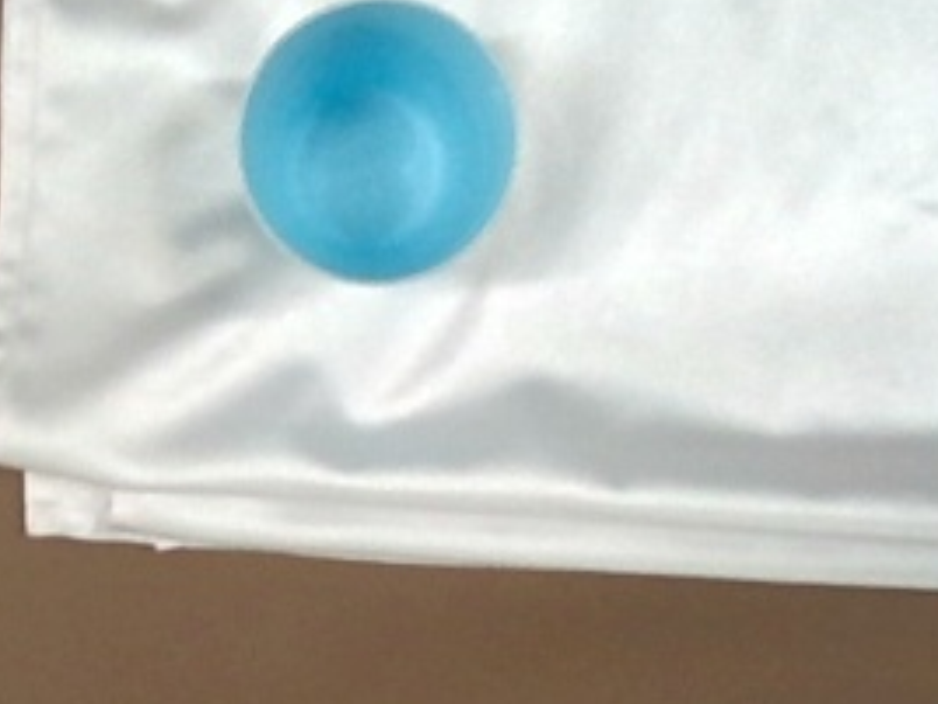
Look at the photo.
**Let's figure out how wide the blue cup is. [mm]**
The physical width of the blue cup comes out to 74 millimetres.

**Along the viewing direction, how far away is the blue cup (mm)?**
The depth at the blue cup is 383 millimetres.

